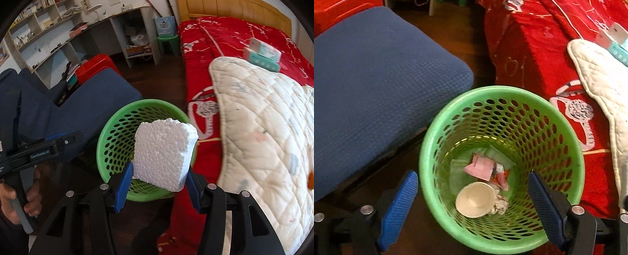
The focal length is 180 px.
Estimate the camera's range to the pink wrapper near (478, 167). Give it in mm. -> Close to 390 mm.
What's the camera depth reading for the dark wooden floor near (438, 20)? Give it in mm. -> The depth is 1133 mm.
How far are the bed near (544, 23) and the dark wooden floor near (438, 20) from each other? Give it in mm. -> Looks like 907 mm.
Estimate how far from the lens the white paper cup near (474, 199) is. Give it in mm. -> Somewhere near 377 mm.
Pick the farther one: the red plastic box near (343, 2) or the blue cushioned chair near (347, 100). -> The red plastic box.
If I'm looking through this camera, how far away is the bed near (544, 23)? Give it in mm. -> About 492 mm from the camera.
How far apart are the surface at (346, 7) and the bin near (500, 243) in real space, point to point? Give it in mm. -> Around 768 mm, point to point.
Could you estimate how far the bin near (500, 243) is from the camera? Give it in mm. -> About 222 mm.
